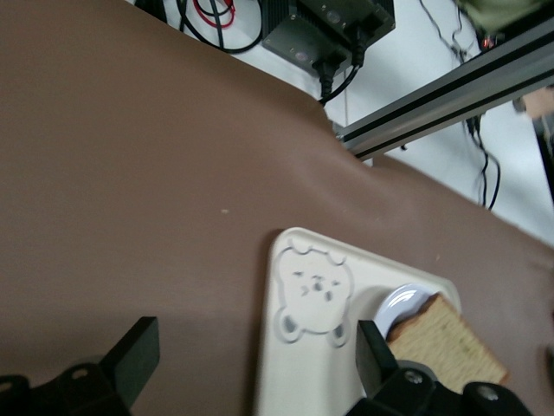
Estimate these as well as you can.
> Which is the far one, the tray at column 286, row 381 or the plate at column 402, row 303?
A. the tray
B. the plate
B
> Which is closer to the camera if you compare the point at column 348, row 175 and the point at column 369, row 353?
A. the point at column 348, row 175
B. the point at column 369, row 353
B
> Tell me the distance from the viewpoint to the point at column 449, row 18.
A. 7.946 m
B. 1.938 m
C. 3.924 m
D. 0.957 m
D
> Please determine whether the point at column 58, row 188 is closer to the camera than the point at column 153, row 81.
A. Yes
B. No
A
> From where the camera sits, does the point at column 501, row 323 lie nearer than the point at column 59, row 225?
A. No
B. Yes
A
